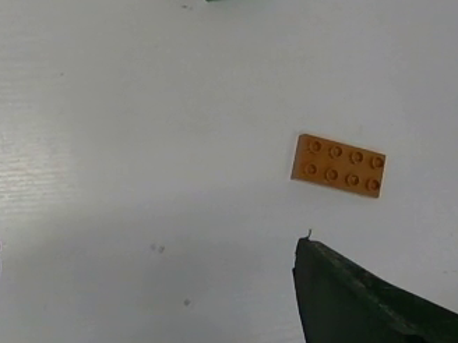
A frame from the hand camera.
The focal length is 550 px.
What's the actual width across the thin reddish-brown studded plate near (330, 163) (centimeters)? 3.0
